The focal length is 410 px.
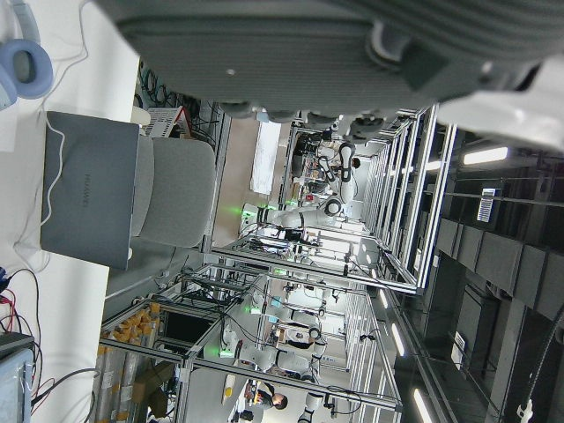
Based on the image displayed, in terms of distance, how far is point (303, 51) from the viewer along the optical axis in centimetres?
9.4

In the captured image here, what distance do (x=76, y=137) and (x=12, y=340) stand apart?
427 millimetres

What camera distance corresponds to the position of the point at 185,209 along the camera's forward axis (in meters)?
1.25

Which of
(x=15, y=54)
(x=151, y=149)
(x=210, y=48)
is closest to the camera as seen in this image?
(x=210, y=48)

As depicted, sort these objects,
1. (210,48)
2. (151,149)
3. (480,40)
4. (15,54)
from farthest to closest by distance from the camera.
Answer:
1. (151,149)
2. (15,54)
3. (210,48)
4. (480,40)

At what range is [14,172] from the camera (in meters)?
0.82

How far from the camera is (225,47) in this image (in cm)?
9.5

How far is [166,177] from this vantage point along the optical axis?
1259 millimetres

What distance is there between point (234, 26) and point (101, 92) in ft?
3.31

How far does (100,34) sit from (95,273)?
1.919 feet

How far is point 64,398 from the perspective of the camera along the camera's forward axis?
1.02m

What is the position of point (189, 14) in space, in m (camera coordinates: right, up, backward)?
(-0.021, 0.043, -0.089)

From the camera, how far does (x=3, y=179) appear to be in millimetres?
800

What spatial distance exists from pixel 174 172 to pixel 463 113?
1.21m

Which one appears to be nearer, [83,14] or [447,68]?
[447,68]

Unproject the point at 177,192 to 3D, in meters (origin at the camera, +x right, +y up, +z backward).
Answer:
(-0.326, 0.053, -1.255)

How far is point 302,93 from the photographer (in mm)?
112

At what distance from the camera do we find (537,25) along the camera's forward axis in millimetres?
72

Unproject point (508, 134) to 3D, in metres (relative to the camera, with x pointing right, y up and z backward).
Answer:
(0.066, 0.022, -0.119)

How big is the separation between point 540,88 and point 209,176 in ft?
3.87

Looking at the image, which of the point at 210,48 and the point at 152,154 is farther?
the point at 152,154

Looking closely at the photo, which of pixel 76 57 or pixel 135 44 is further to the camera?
pixel 76 57
